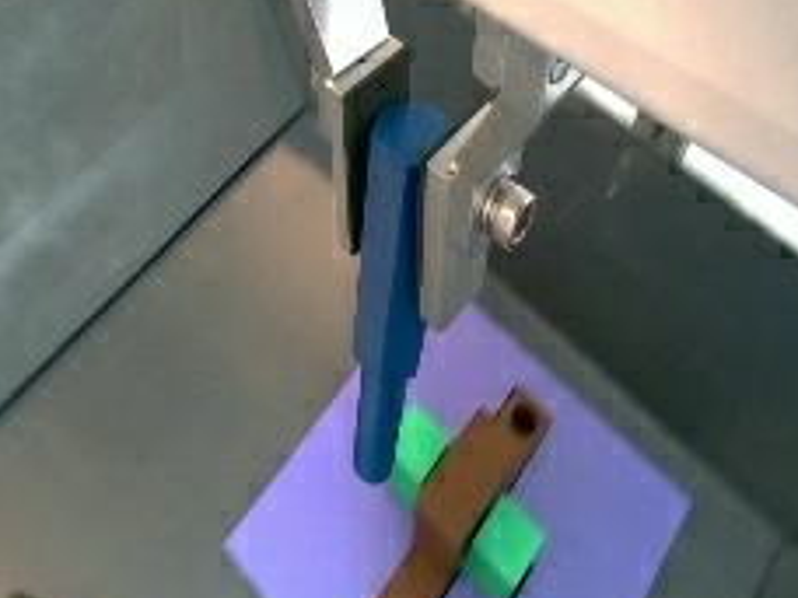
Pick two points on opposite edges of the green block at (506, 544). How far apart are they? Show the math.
Actual size ≈ 5.3 cm
Edge pixels: (481, 590), (526, 511)
Size in pixels = √((526 - 481)² + (590 - 511)²) = 91 px
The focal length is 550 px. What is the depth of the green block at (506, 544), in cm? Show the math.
Depth = focal length · actual size / size in pixels = 550 · 5.3 / 91 = 32.0 cm
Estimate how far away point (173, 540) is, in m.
0.43
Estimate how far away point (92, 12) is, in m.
0.49
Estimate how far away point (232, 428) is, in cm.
46.8
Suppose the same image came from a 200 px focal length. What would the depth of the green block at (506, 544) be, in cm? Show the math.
Depth = focal length · actual size / size in pixels = 200 · 5.3 / 91 = 11.6 cm
